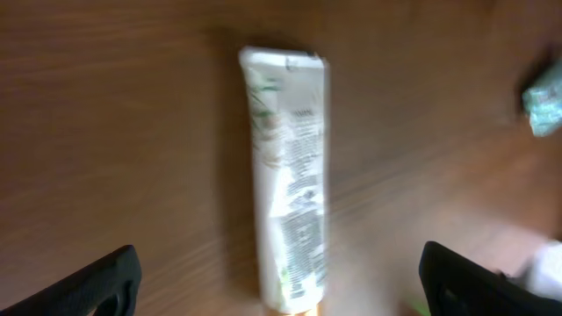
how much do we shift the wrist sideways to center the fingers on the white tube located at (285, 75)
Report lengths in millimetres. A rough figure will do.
3 millimetres right.
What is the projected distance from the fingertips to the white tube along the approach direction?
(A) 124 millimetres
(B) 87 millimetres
(A) 124 millimetres
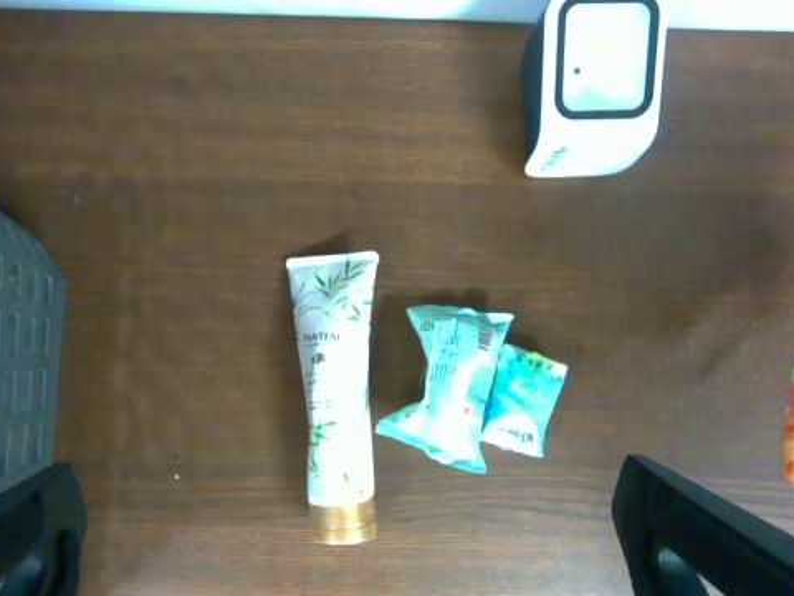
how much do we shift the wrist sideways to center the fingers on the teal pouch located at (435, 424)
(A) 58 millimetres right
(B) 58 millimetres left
(A) 58 millimetres right
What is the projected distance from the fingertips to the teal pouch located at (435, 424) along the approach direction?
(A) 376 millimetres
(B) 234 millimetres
(B) 234 millimetres
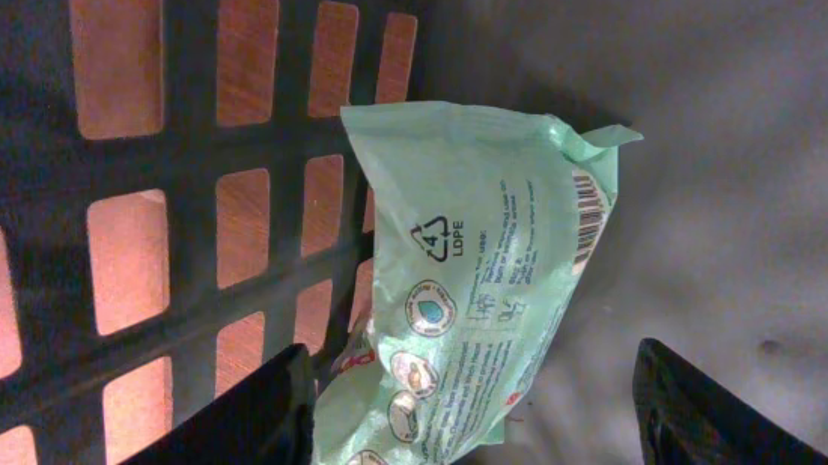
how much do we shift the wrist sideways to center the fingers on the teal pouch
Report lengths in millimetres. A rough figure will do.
5 millimetres right.
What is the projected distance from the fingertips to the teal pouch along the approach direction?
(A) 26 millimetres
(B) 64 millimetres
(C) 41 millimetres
(A) 26 millimetres
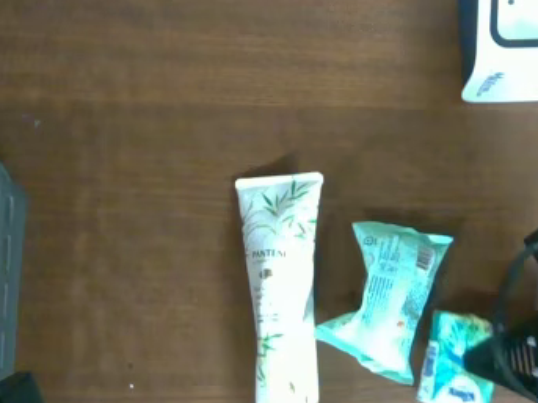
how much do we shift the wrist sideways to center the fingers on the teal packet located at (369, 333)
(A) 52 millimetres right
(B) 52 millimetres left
(A) 52 millimetres right
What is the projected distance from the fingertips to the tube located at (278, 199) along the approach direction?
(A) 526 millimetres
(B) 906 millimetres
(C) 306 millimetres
(C) 306 millimetres
